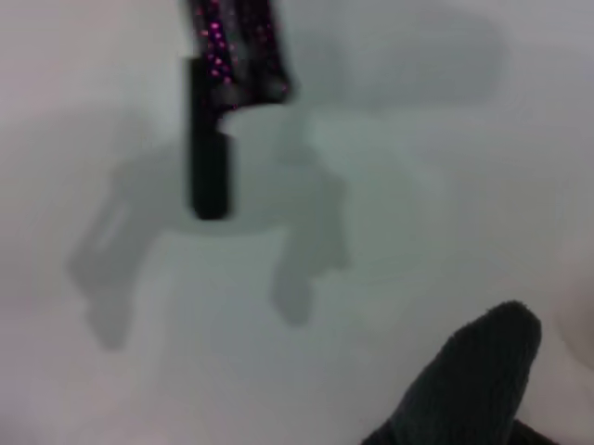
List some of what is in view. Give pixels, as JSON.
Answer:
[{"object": "rag", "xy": [473, 380]}]

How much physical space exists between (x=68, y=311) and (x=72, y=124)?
0.085 meters

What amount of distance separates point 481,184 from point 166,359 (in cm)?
15.5

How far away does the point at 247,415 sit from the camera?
215 millimetres

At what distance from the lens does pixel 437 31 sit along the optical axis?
278mm

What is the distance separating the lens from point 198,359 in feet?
0.727

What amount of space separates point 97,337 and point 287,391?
7.7 centimetres

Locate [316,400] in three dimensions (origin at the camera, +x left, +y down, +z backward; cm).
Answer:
(-0.5, 6.9, -22.0)

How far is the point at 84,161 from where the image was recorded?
24.7 centimetres

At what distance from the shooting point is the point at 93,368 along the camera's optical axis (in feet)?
0.713

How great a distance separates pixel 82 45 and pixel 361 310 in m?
0.180

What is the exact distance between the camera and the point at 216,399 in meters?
0.217

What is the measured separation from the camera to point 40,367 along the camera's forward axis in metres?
0.216

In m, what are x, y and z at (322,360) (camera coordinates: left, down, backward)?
(-0.008, 0.055, -0.226)

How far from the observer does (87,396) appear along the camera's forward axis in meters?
0.214
